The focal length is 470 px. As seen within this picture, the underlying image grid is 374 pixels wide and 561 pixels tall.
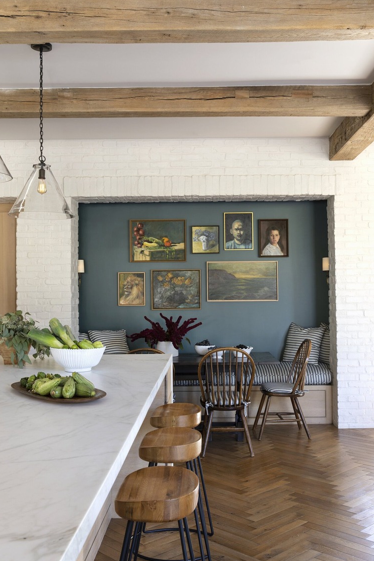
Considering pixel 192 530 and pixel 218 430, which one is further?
pixel 218 430

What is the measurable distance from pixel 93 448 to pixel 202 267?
4193 mm

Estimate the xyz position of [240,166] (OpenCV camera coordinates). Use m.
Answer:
(0.54, -1.15, 4.79)

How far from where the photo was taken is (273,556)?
2.36 meters

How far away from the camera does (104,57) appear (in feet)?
10.3

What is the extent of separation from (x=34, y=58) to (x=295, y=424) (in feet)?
13.1

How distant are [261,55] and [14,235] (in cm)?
312

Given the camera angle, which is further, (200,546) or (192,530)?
(192,530)

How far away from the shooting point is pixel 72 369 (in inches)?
88.0

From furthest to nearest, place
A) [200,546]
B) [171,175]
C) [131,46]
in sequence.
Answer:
[171,175] → [131,46] → [200,546]

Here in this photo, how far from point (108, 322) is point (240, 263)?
1.63 meters

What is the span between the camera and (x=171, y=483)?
5.06 feet

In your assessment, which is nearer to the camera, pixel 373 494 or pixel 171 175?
pixel 373 494

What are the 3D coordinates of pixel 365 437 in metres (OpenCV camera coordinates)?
(1.65, 1.45, 4.38)

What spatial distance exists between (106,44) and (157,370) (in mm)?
2023

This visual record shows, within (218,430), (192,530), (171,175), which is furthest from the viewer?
(171,175)

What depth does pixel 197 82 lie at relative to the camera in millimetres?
3592

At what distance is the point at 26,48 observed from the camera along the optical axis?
9.84 feet

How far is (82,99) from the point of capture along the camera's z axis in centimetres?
368

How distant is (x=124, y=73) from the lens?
3.41m

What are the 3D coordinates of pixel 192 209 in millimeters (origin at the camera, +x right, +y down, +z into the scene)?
(62, -801, 5357)

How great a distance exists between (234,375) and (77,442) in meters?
3.41

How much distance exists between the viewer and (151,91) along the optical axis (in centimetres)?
367
